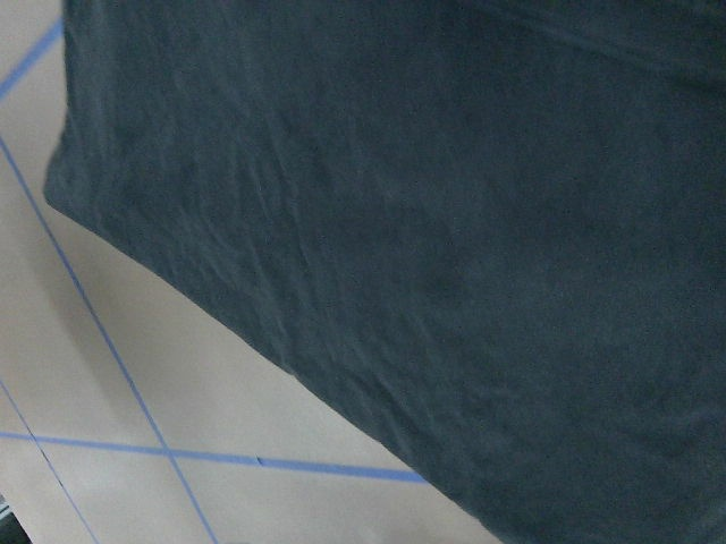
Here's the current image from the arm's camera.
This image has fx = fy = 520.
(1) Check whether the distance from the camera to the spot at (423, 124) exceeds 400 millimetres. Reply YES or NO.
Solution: NO
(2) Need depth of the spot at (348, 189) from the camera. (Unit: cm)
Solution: About 30.5 centimetres.
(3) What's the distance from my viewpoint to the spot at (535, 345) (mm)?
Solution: Approximately 280 millimetres.
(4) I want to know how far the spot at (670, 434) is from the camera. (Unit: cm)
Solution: About 26.5 centimetres from the camera.
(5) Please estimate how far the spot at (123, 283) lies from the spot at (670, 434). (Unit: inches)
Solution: Roughly 17.6 inches in a straight line.
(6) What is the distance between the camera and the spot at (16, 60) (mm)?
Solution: It's 417 millimetres away.
